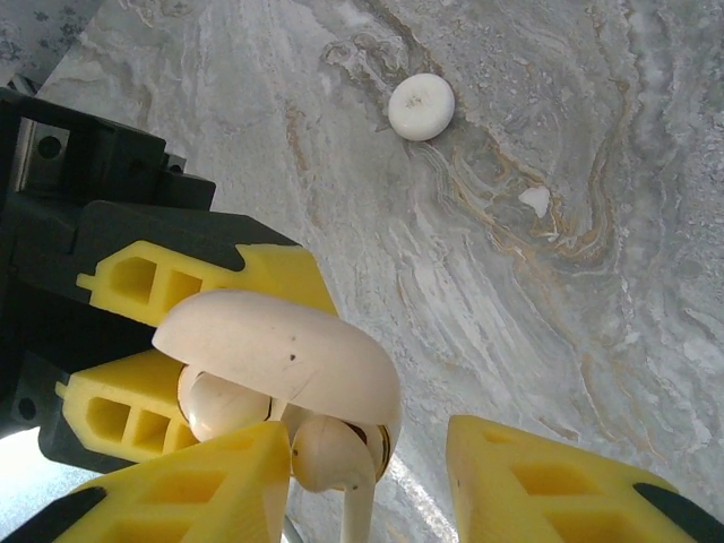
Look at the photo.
Prompt: Measure the small pale round blob located at (421,108) to the earbud located at (330,457), straight line.
Response: 11.1 inches

Prompt: Can the hand, opened 1.1 inches, get around the small pale round blob located at (421,108)?
Response: no

Prompt: whats closer to the camera the small pale round blob located at (421,108) or the earbud located at (330,457)
Response: the earbud

